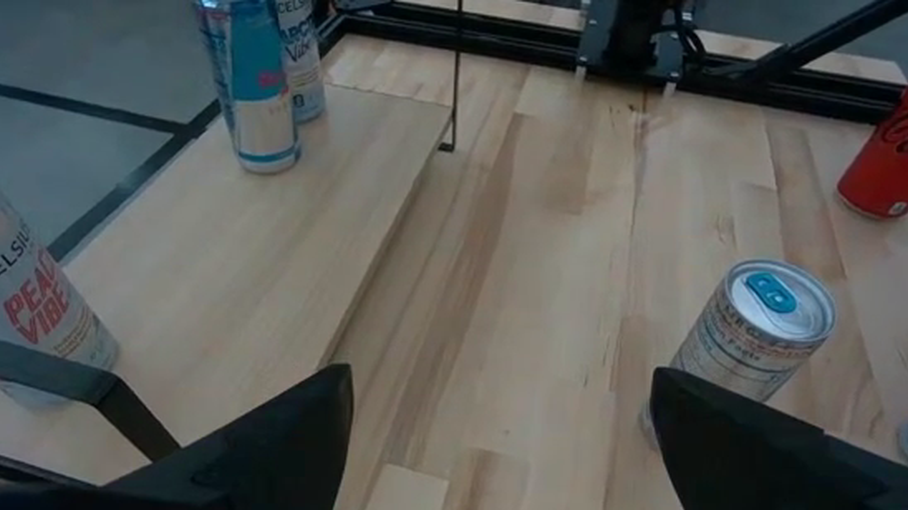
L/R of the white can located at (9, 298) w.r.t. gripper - left
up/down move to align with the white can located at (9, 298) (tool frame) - 0.024 m down
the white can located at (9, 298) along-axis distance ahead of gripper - 0.129 m
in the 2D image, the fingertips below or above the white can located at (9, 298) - below
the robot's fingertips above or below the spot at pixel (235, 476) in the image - above
